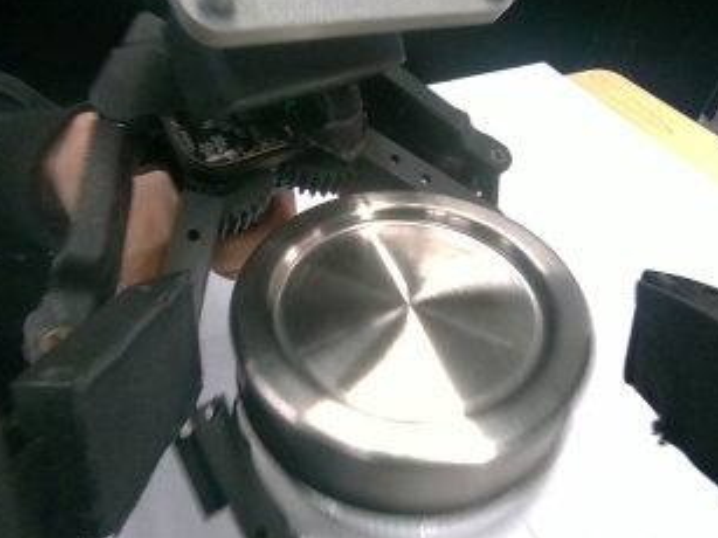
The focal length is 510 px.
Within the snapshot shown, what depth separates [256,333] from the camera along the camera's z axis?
0.302ft

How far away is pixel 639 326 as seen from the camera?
3.41 inches

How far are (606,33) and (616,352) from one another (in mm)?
1082

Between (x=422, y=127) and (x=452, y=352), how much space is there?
75 millimetres

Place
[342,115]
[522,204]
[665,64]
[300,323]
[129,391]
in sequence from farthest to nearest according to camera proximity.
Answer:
[665,64]
[522,204]
[342,115]
[300,323]
[129,391]

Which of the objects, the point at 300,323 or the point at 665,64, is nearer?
the point at 300,323

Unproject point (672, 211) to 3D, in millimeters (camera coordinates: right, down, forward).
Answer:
(244, -45, 390)

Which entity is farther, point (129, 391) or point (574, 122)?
point (574, 122)

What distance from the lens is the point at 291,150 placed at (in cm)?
12.3

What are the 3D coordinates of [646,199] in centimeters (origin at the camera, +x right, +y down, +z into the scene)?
(22.9, -5.5, 40.0)

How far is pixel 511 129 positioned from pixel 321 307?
41.6 cm

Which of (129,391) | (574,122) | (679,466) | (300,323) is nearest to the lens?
(129,391)

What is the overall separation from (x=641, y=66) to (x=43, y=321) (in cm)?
143.9

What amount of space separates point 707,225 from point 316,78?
388 millimetres

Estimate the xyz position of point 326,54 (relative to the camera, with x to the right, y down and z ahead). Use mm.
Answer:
(-7, -43, 101)

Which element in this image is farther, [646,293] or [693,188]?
[693,188]

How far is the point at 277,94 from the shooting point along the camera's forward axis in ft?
0.332

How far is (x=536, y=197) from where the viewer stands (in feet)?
1.319

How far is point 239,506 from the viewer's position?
0.104 metres

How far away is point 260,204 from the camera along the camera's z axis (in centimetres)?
12.9

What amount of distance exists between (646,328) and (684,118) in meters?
0.522

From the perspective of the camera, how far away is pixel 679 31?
1.174 metres

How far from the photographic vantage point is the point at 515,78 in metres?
0.525
